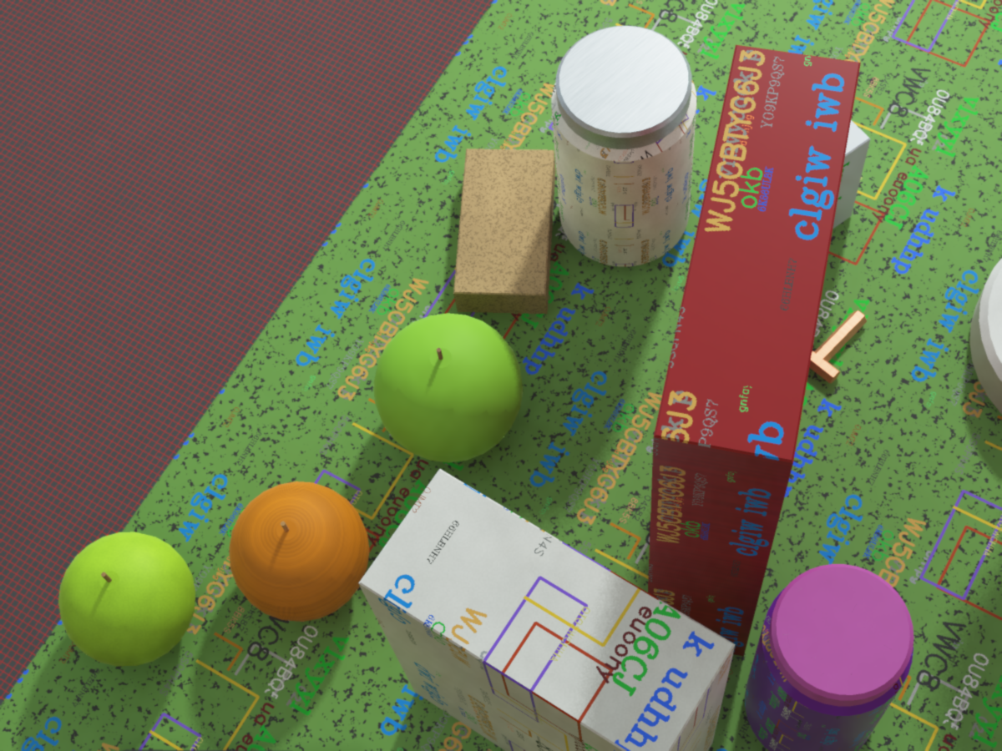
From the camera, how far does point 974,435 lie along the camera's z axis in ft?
2.91

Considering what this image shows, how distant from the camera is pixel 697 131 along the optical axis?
98.6 centimetres

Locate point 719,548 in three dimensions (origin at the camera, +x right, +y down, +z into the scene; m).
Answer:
(0.097, 0.077, 0.693)

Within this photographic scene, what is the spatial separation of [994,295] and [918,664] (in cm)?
21.4

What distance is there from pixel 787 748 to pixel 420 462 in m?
0.26

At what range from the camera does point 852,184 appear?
91.2cm

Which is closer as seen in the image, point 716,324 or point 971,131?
point 716,324

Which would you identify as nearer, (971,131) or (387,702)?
(387,702)

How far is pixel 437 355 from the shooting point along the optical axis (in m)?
0.84

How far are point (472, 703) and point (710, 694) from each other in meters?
0.14

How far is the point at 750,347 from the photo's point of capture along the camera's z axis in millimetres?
608

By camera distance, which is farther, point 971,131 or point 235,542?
point 971,131

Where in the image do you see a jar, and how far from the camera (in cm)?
(624,144), 82.8 cm

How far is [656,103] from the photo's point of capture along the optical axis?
0.83m

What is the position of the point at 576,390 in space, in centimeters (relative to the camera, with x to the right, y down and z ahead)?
(4.4, 0.9, 91.6)

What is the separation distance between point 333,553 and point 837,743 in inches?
10.73

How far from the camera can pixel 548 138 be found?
3.254ft

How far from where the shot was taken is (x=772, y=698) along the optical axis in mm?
733
